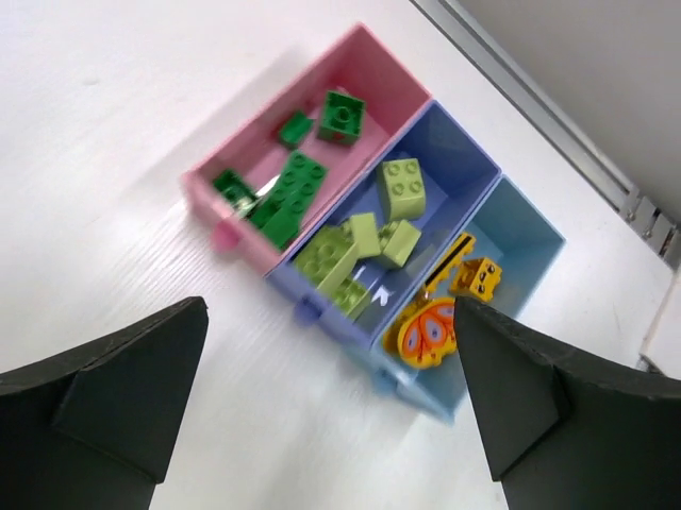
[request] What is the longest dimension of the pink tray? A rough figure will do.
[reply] Approximately 179 millimetres
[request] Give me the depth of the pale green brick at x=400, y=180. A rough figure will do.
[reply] Approximately 334 millimetres
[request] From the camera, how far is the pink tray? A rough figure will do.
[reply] Approximately 320 millimetres
